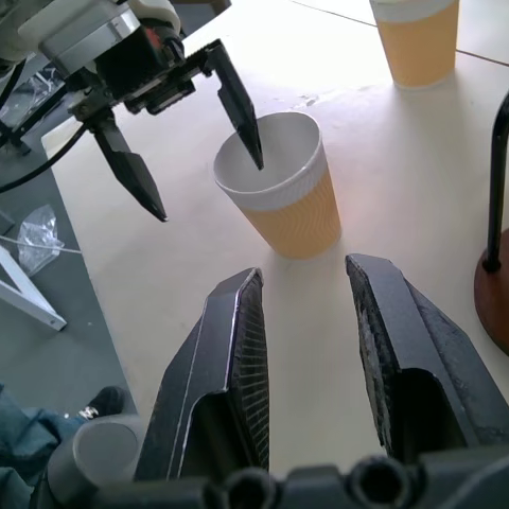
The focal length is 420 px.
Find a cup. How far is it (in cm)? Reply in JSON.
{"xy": [286, 198], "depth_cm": 25.3}
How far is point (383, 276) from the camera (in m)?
0.081
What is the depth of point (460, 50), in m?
0.401
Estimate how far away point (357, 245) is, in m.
0.300
